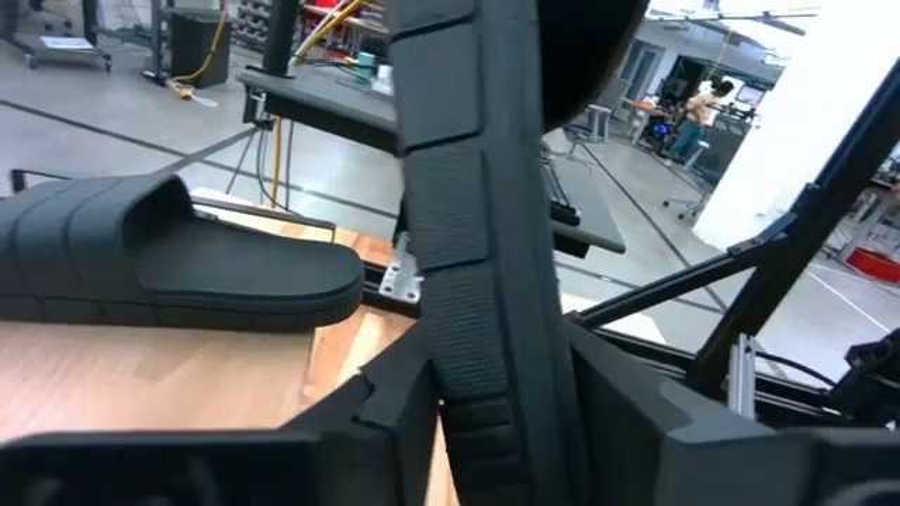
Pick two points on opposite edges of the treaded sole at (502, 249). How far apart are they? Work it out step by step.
Actual span ≈ 2.4 cm
Edge pixels: (418, 259), (552, 244)
Span in pixels = √((552 − 418)² + (259 − 244)²) = 135 px
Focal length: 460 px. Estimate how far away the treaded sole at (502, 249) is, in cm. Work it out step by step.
Depth = focal length × actual span / span in pixels = 460 × 2.4 / 135 = 8.2 cm
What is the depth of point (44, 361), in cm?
21.2
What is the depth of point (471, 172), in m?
0.08
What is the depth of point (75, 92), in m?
3.24
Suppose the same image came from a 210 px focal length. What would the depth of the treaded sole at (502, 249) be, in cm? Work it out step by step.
Depth = focal length × actual span / span in pixels = 210 × 2.4 / 135 = 3.7 cm
